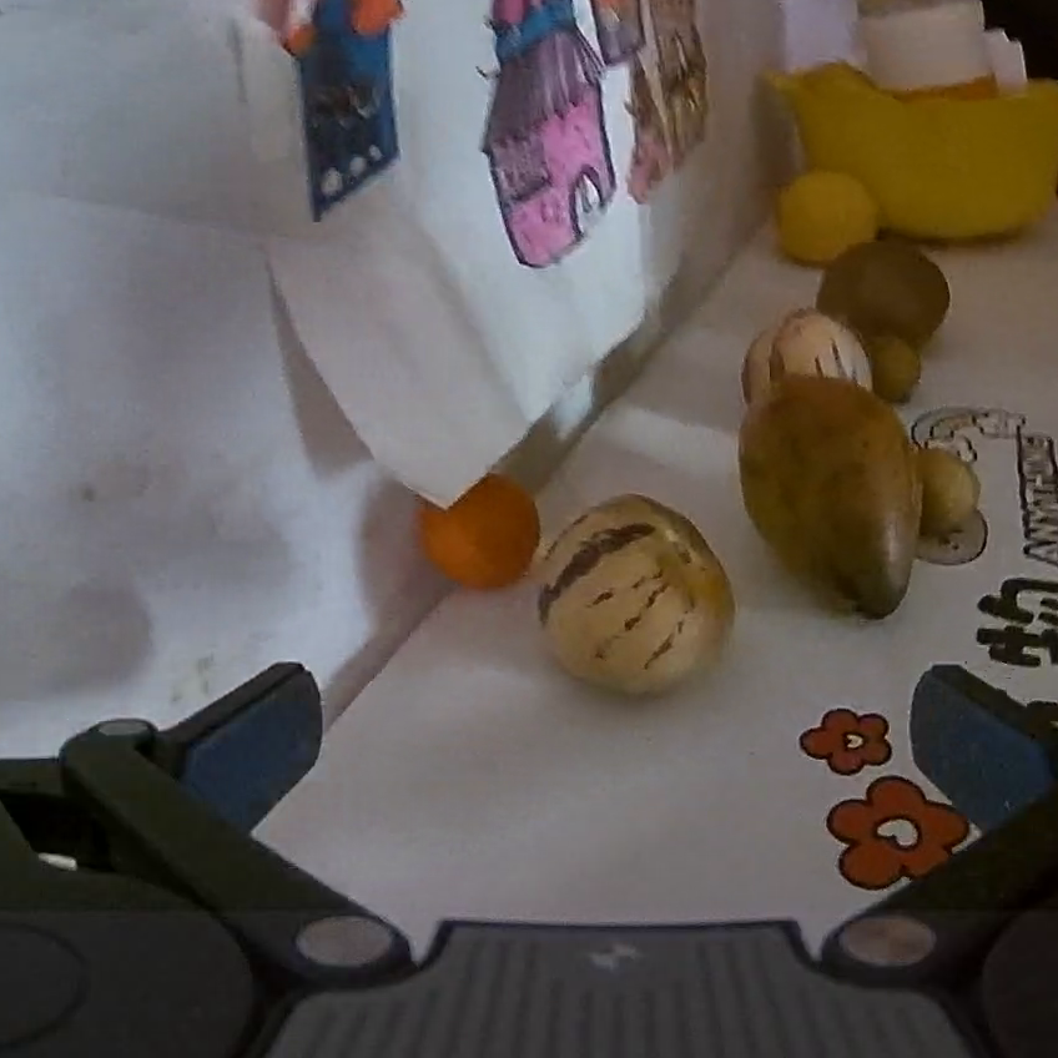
[request] Reading the photo row by row from the bottom, which of the small orange at x=479, y=543 or the yellow round fruit at x=826, y=211 would you reach first?
[reply] the small orange
[request] If this photo were flipped top-to-bottom, on which side of centre would the yellow round fruit at x=826, y=211 be: left or right?
[reply] right
[request] Which would be the incorrect pick if the instruction was 'take the one on the left in this view', the yellow round fruit at x=826, y=211 or the yellow oval fruit at x=631, y=588?
[reply] the yellow round fruit
[request] With equal real widths, which would appear narrower in the image: the yellow round fruit at x=826, y=211 or the small orange at x=479, y=543?
[reply] the yellow round fruit
[request] Would cropping away the right half of this picture keep the yellow bowl at x=951, y=171 in view?
[reply] no
